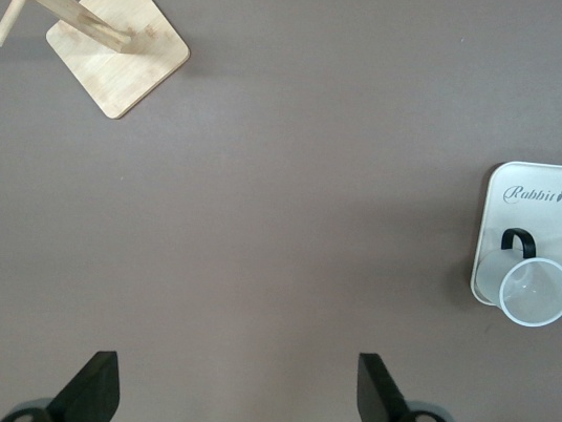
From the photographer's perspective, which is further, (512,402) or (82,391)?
(512,402)

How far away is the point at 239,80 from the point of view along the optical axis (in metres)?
0.61

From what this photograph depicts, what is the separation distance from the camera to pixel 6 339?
66.8cm

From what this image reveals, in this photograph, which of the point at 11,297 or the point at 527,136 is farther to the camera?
the point at 11,297

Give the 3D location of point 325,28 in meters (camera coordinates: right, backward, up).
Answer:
(0.064, -0.598, 0.264)

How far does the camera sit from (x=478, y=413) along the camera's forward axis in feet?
2.20

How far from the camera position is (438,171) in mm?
622

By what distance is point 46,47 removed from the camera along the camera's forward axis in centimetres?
60.6

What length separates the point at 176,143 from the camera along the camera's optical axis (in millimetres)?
622

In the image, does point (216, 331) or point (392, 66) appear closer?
point (392, 66)

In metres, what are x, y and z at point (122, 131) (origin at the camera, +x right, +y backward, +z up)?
(-0.246, -0.621, 0.123)

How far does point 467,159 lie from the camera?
619 mm

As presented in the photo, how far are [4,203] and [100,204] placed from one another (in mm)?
160

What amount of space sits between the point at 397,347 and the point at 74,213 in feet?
1.85

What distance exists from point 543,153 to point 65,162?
72.9 centimetres

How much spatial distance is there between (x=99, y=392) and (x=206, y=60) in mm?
557

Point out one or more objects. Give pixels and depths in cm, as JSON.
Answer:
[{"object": "cup", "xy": [533, 290], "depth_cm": 61.7}]

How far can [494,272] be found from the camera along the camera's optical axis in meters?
0.58
